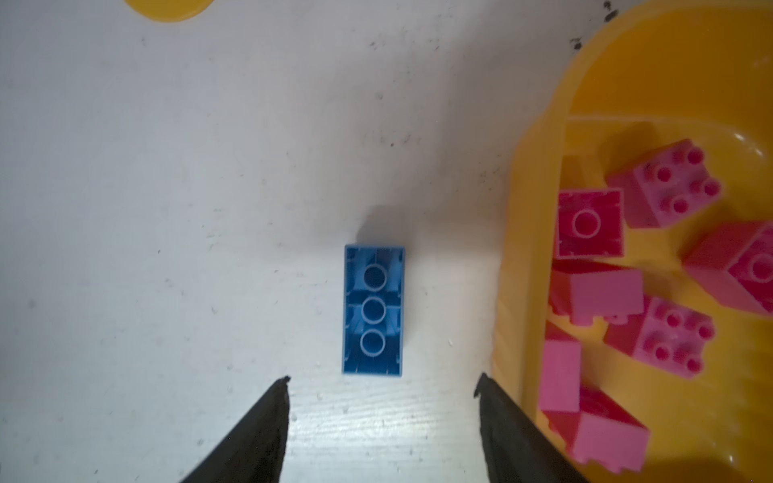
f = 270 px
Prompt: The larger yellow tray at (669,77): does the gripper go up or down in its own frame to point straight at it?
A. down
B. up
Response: B

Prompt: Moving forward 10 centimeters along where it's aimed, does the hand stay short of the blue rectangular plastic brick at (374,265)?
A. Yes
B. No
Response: B

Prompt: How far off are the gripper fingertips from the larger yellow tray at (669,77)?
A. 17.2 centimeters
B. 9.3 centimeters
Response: A

